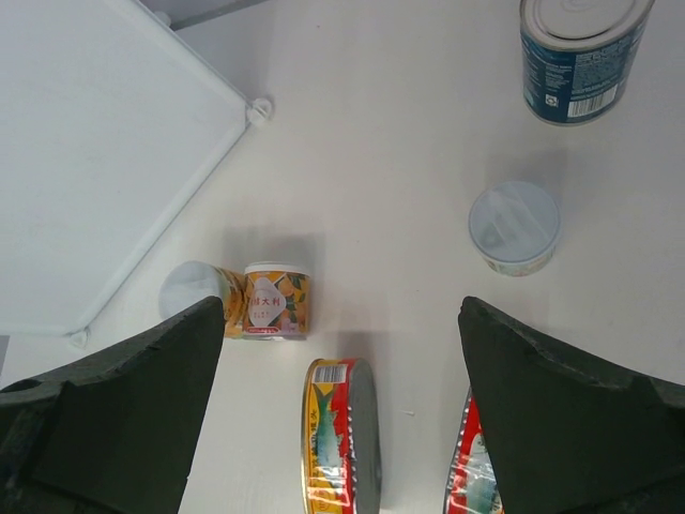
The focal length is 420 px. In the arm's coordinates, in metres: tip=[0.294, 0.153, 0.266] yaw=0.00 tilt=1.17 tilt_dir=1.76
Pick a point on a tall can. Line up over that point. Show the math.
Tall can: pixel (581, 43)
Going straight down, the gripper lands at: (459, 336)
Gap right in the picture ≈ 0.114 m
Gap up in the picture ≈ 0.194 m
Picture right, in the arm's axes = (cos(yaw), sin(yaw)) = (cos(0.00), sin(0.00)) = (1.000, 0.000)
Picture up, in the arm's axes = (-sin(yaw), cos(yaw)) = (0.000, 1.000)
Move = gap right · picture right + gap up · picture up = 0.114 · (1.000, 0.000) + 0.194 · (0.000, 1.000) = (0.114, 0.194) m
Goal = tip + move = (0.294, 0.153) + (0.114, 0.194) = (0.408, 0.347) m
Distance to move = √(0.114² + 0.194²) = 0.225 m
Lined up before the move (within 0.02 m)? 0.225 ≥ 0.02, so no
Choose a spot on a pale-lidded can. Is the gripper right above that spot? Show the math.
Pale-lidded can: pixel (276, 286)
Going straight down, the gripper lands at: (459, 336)
Gap right in the picture ≈ -0.160 m
Gap up in the picture ≈ 0.048 m
Picture right, in the arm's axes = (cos(yaw), sin(yaw)) = (cos(0.00), sin(0.00)) = (1.000, 0.000)
Picture up, in the arm's axes = (-sin(yaw), cos(yaw)) = (0.000, 1.000)
Move = gap right · picture right + gap up · picture up = -0.160 · (1.000, 0.000) + 0.048 · (0.000, 1.000) = (-0.160, 0.048) m
Goal = tip + move = (0.294, 0.153) + (-0.160, 0.048) = (0.134, 0.201) m
Distance to move = √((-0.160)² + 0.048²) = 0.167 m
Lined up (within 0.02 m)? 0.167 ≥ 0.02, so no
